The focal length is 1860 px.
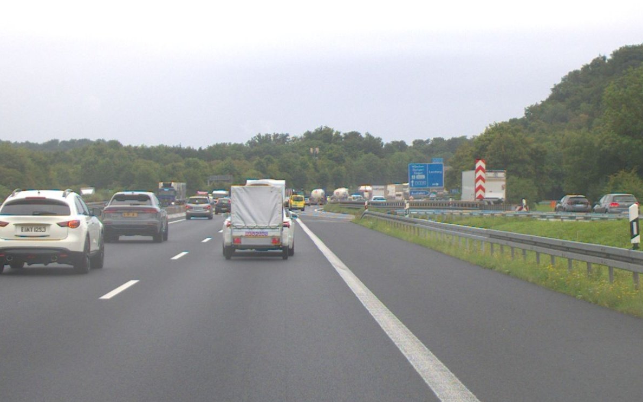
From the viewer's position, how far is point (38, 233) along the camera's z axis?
34.7 m

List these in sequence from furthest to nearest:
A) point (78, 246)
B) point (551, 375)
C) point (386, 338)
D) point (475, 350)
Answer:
point (78, 246) > point (386, 338) > point (475, 350) > point (551, 375)

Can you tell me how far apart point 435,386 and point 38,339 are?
5.93 metres

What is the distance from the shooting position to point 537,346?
1887 centimetres

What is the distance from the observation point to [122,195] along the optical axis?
6053 centimetres

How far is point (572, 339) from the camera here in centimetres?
1983

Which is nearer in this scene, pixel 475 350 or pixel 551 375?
pixel 551 375

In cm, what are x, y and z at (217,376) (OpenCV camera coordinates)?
(-88, 148, 1574)

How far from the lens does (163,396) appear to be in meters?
14.2

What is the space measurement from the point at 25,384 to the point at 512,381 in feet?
12.9

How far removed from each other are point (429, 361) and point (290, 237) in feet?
88.0

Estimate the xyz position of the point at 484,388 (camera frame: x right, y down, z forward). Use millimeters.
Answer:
(1292, 1476, 14691)

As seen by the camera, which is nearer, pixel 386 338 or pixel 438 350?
pixel 438 350

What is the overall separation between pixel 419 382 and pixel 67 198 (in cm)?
2078

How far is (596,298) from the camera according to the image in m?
28.0

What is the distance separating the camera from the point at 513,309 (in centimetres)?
2495

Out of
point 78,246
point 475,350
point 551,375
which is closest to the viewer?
point 551,375

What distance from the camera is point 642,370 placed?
16.3 meters

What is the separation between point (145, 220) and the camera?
60.6m

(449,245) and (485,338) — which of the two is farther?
(449,245)

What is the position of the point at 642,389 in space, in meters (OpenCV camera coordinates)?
(2.55, 1.49, 14.77)

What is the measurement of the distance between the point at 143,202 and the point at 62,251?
2607 cm

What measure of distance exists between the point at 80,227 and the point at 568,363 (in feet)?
63.0
